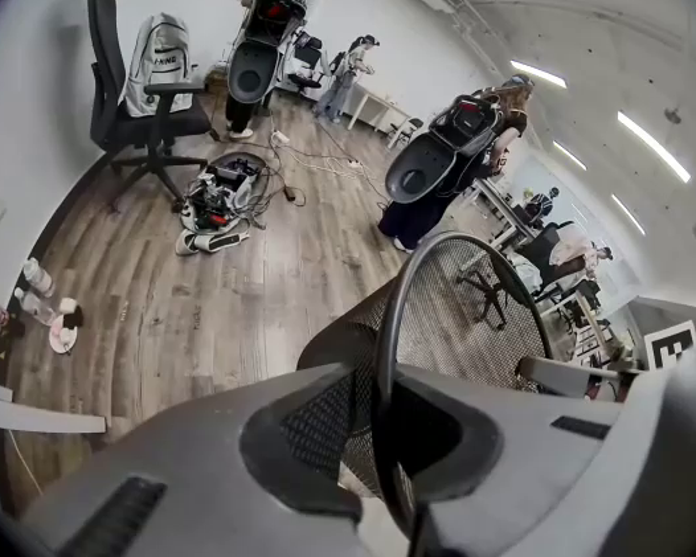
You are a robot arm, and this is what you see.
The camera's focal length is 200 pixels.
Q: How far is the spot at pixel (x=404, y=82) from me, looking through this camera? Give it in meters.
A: 2.95 m.
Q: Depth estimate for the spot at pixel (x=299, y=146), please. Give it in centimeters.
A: 190 cm.
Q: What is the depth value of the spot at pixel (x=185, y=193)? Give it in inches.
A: 35 in.
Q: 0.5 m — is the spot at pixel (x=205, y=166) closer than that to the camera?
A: Nope.
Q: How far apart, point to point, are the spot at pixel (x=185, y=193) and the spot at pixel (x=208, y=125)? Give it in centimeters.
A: 38 cm.
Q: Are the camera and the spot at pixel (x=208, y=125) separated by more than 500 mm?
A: Yep.
